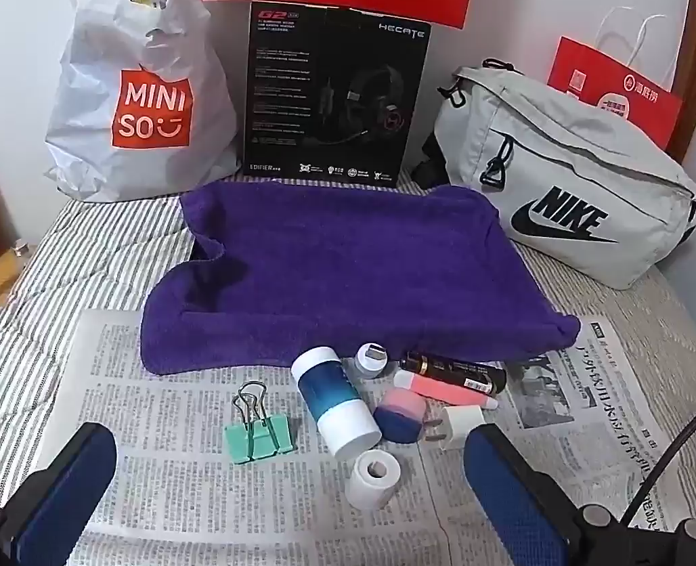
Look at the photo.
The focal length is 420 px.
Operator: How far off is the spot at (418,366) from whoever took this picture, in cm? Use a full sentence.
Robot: In camera coordinates, the spot at (418,366) has a depth of 30.5 cm.
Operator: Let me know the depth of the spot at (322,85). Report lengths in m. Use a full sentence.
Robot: From the lens, the spot at (322,85) is about 0.458 m away.
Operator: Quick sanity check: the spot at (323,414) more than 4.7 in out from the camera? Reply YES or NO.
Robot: YES
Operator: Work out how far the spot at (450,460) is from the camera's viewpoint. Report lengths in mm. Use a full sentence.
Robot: The range from the camera to the spot at (450,460) is 274 mm.
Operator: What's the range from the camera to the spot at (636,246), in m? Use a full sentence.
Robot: The distance from the camera to the spot at (636,246) is 0.445 m.
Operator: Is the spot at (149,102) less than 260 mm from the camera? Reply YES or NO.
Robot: NO
